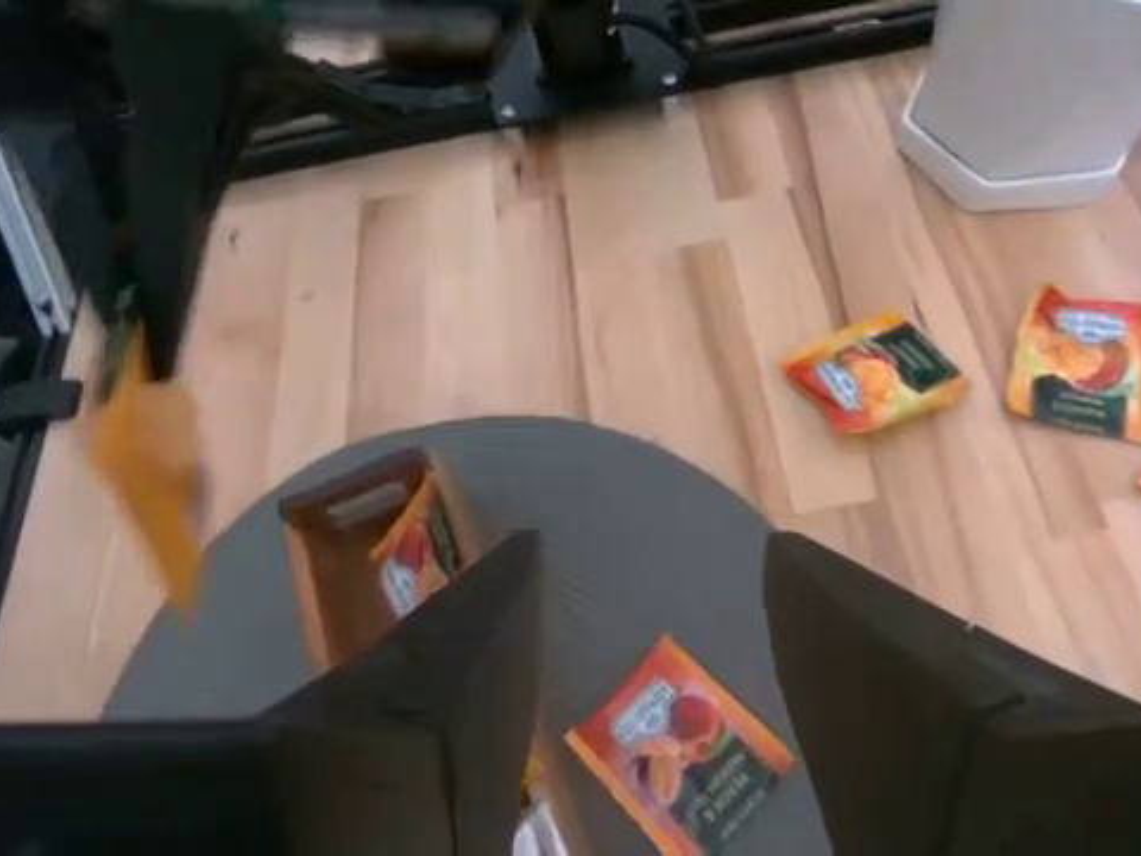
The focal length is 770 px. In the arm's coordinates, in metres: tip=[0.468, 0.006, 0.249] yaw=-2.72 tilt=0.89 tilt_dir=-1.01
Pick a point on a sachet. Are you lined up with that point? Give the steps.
Sachet: at (678, 750)
Going straight down, the gripper lands at: (711, 767)
Gap right in the picture ≈ -0.013 m
Gap up in the picture ≈ 0.007 m
Picture right, in the arm's axes = (cos(yaw), sin(yaw)) = (cos(-2.72), sin(-2.72)) = (-0.912, -0.409)
Picture up, in the arm's axes = (-sin(yaw), cos(yaw)) = (0.409, -0.912)
Move = gap right × picture right + gap up × picture up = -0.013 × (-0.912, -0.409) + 0.007 × (0.409, -0.912) = (0.015, -0.001) m
New position = tip + move = (0.468, 0.006) + (0.015, -0.001) = (0.483, 0.005) m
Distance to move = √(0.015² + (-0.001)²) = 0.015 m
Lined up (within 0.02 m)? 0.015 < 0.02, so yes
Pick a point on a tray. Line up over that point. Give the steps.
Tray: at (348, 581)
Going straight down, the gripper lands at: (711, 767)
Gap right in the picture ≈ -0.171 m
Gap up in the picture ≈ 0.085 m
Picture right, in the arm's axes = (cos(yaw), sin(yaw)) = (cos(-2.72), sin(-2.72)) = (-0.912, -0.409)
Picture up, in the arm's axes = (-sin(yaw), cos(yaw)) = (0.409, -0.912)
Move = gap right × picture right + gap up × picture up = -0.171 × (-0.912, -0.409) + 0.085 × (0.409, -0.912) = (0.191, -0.008) m
New position = tip + move = (0.468, 0.006) + (0.191, -0.008) = (0.659, -0.002) m
Distance to move = √(0.191² + (-0.008)²) = 0.191 m
Lined up before moving (within 0.02 m)? 0.191 ≥ 0.02, so no
